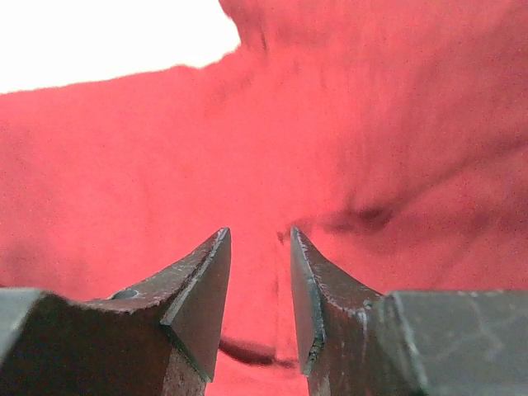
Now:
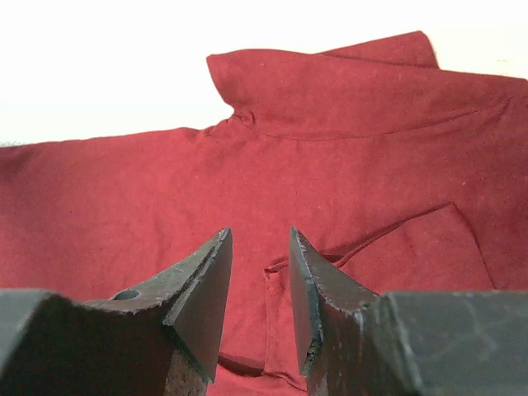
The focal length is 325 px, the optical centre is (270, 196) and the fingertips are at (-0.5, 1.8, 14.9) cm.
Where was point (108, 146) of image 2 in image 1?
[91, 94]
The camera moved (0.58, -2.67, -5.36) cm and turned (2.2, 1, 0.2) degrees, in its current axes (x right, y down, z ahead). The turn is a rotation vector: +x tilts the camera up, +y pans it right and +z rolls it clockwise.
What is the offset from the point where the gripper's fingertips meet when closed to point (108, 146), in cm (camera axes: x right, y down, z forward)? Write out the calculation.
Same point in image 1: (91, 94)
Lens distortion: small
Without the rotation = (91, 94) rotated by (-2.2, -1, -0.2) degrees = (85, 107)
Parallax in y = 107 - 146 = -39 px
Pixels from centre = 107 - 196 = -89 px
Depth = (focal length · move down - pixels from centre · move ahead) / parallax = (325 · (-2.67) - (-89) · (-5.36)) / (-39) = (-867.75 - 477.04) / (-39) = -1344.79 / (-39) = 34.5 cm
Right of the camera ≈ -17.4 cm
Down from the camera ≈ -5.3 cm
Offset = (right, down, depth) - fingertips = (-17.4, -5.3, 34.5) - (-0.5, 1.8, 14.9) = (-16.9, -7.1, 19.6) cm
If I closed now, would that point be between the fingertips? no
